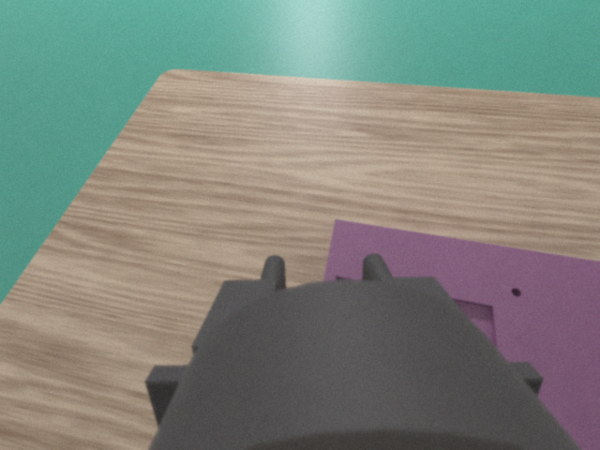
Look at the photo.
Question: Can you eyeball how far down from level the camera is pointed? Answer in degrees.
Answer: roughly 60°

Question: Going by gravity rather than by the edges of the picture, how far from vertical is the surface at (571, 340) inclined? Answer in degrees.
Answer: roughly 90°

